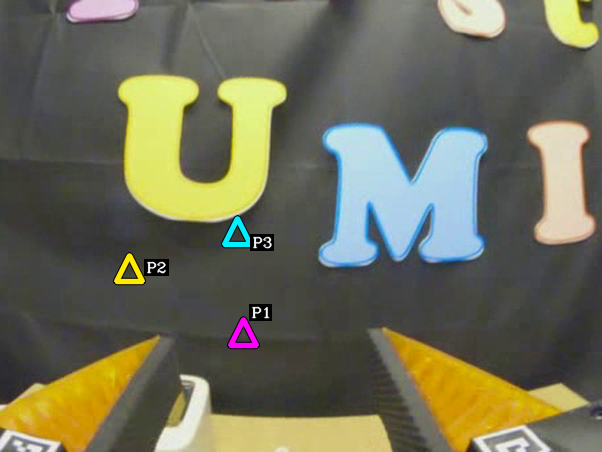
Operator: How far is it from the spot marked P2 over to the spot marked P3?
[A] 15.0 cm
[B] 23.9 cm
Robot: B
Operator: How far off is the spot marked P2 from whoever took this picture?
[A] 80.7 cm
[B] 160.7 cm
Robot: A
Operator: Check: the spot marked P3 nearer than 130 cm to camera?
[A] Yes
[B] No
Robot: A
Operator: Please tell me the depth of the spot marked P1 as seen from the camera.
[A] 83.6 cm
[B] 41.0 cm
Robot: A
